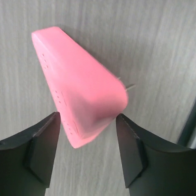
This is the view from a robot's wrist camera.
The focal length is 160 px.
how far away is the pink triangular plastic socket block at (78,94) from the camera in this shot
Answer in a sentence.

The pink triangular plastic socket block at (78,94) lies at roughly 13.5 centimetres from the camera.

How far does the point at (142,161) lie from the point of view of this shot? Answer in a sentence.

The camera sees the point at (142,161) at a depth of 7.6 centimetres.

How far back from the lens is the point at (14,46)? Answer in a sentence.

The distance from the camera to the point at (14,46) is 22.0 centimetres.

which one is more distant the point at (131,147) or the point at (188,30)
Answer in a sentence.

Between the point at (131,147) and the point at (188,30), the one lying at greater depth is the point at (188,30).

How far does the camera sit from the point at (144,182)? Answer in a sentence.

As far as I can tell, the point at (144,182) is 7.6 centimetres from the camera.

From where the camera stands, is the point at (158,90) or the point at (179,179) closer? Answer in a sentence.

Between the point at (158,90) and the point at (179,179), the one that comes first in depth is the point at (179,179).

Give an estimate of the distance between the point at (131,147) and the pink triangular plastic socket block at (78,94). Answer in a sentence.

The 3D distance between the point at (131,147) and the pink triangular plastic socket block at (78,94) comes to 6.2 centimetres.

